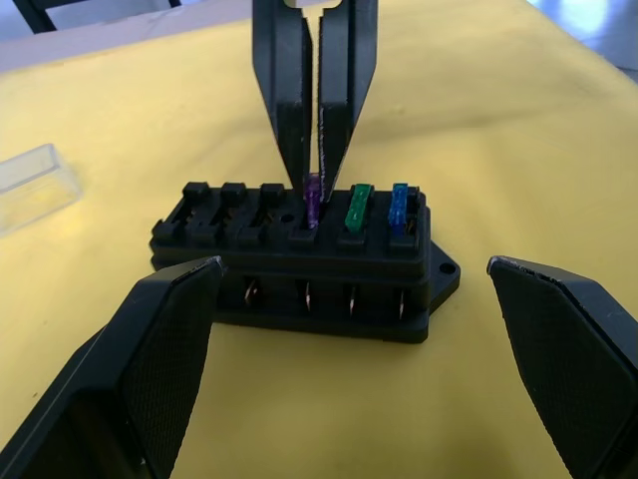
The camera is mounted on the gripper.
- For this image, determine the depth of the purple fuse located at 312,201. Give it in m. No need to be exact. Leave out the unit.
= 0.13
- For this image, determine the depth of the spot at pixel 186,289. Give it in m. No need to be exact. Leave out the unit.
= 0.08
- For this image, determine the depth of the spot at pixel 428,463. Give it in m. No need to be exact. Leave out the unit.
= 0.09
